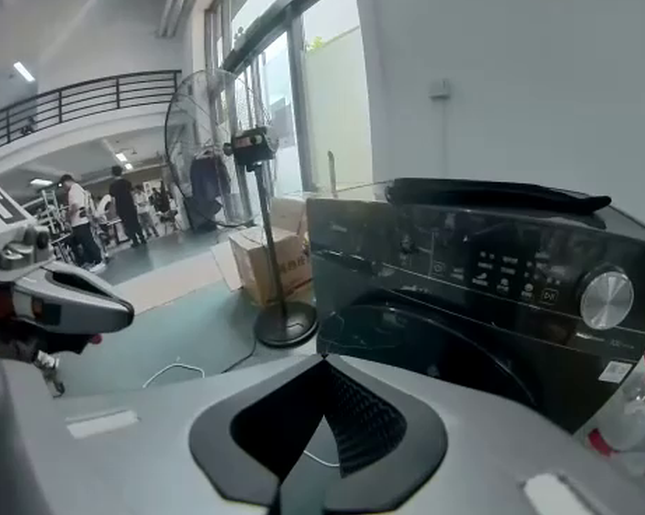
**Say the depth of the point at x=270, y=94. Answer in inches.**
about 73.2 in

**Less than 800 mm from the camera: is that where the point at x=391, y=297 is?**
yes

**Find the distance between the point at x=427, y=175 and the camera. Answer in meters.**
about 0.866 m

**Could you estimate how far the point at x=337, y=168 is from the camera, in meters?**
about 1.579 m

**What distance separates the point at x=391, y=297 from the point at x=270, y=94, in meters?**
about 2.435 m

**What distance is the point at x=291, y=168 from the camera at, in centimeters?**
about 201.7 cm

